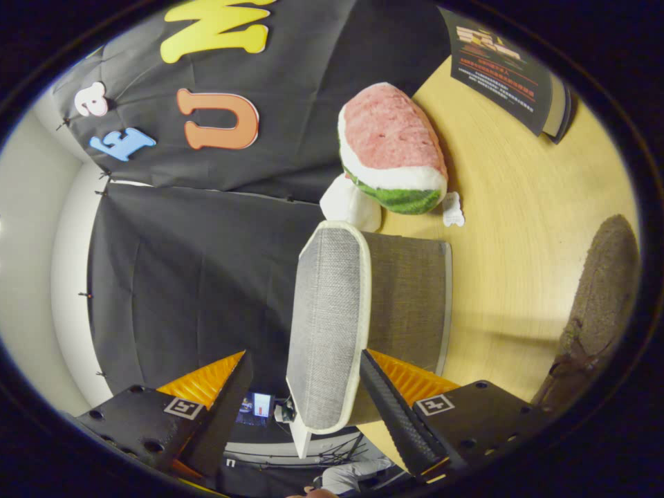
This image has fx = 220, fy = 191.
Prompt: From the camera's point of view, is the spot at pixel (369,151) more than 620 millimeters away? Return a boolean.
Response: false

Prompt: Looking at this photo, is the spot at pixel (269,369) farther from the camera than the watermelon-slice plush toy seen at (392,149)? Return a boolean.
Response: true

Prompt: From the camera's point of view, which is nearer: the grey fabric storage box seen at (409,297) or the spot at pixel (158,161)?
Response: Closer: the grey fabric storage box seen at (409,297)

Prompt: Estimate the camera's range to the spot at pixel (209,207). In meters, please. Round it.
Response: 0.97 meters or so.

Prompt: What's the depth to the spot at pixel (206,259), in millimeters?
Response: About 963 millimeters.

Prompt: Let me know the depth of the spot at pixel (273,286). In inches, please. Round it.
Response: Somewhere near 40 inches.

